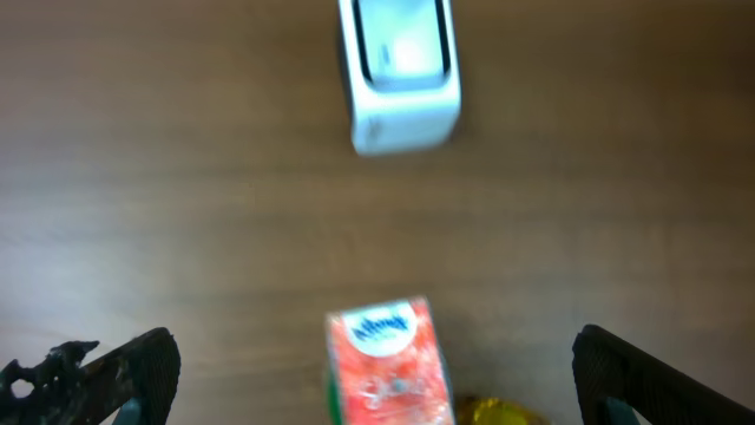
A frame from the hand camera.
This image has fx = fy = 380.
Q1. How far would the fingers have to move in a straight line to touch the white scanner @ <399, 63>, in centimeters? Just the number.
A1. 24.2

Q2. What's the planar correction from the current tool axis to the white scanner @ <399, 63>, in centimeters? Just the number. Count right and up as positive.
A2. (1.5, 4.7)

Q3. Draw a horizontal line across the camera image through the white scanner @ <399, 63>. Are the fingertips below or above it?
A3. below

